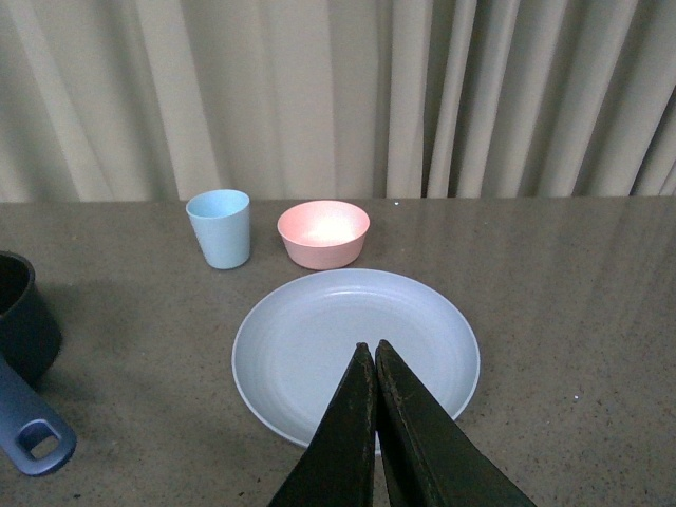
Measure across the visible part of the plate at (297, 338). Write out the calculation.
Real size ≈ 22.3 cm
Opposite edges: (233, 374), (470, 329)
Apparent size = sqrt((470 - 233)^2 + (374 - 329)^2) = 241 px
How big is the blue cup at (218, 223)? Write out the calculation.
Real size ≈ 10.2 cm
Opposite edges: (218, 190), (218, 268)
Apparent size = 268 - 190 = 78 px
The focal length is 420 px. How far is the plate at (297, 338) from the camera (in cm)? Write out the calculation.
Depth = focal length * real size / apparent size = 420 * 22.3 / 241 = 38.9 cm
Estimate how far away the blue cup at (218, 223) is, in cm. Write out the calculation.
Depth = focal length * real size / apparent size = 420 * 10.2 / 78 = 54.9 cm
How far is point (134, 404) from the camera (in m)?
0.370
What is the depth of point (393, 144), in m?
0.661
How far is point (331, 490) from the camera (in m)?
0.058
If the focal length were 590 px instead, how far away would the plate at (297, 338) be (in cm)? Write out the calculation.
Depth = focal length * real size / apparent size = 590 * 22.3 / 241 = 54.6 cm
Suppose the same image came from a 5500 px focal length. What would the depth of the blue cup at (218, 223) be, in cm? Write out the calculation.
Depth = focal length * real size / apparent size = 5500 * 10.2 / 78 = 719.2 cm
